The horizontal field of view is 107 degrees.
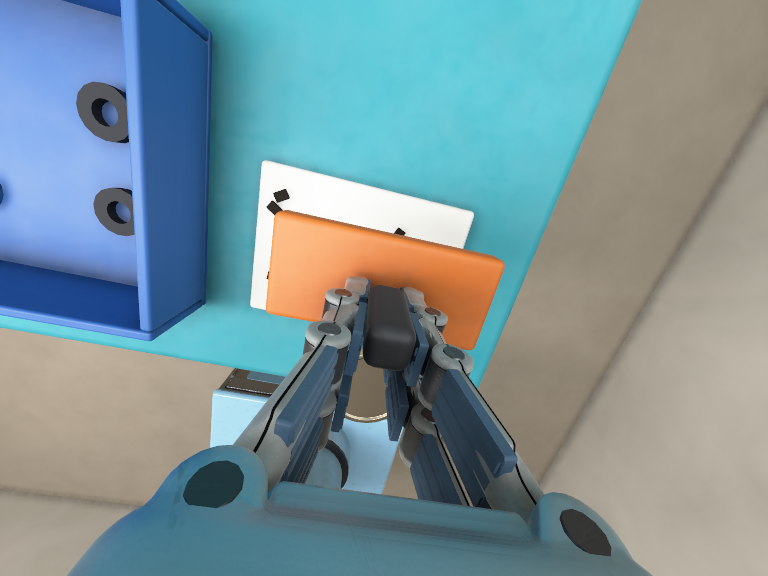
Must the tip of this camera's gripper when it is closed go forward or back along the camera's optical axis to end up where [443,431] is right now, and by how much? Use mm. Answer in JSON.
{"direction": "back", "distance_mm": 61}

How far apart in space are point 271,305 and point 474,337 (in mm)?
122

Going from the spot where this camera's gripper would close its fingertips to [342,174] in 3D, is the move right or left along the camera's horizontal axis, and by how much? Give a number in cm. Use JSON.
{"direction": "left", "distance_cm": 3.8}

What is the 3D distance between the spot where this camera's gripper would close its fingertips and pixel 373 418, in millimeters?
222

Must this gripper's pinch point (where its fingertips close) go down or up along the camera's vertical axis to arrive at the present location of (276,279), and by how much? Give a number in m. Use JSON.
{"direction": "up", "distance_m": 0.030}

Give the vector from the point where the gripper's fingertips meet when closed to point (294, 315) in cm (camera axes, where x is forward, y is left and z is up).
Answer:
(1.7, 4.8, 0.9)

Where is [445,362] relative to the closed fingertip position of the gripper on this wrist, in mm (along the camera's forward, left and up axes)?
(-54, -24, 1)

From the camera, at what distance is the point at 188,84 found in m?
0.225

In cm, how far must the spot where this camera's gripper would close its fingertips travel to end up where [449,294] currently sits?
4.9

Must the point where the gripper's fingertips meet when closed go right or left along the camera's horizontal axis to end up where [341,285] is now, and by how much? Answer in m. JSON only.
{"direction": "left", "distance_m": 0.020}

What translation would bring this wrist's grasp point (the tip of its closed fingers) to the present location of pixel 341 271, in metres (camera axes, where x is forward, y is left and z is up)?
(0.009, 0.020, 0.034)

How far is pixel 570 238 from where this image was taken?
1087 millimetres

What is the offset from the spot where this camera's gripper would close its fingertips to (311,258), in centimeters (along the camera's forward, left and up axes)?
(0.6, 3.5, 4.1)

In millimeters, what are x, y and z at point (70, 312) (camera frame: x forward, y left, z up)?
(244, 272, -21)

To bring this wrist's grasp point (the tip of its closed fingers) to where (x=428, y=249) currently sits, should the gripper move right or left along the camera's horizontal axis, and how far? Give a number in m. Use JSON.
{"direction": "right", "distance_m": 0.028}

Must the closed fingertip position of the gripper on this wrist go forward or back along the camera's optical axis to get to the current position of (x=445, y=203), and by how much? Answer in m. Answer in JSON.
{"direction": "forward", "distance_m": 0.149}

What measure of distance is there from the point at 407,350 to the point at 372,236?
0.240ft

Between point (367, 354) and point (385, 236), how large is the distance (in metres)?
0.073

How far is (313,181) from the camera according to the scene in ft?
0.911

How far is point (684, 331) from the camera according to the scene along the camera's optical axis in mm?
1038
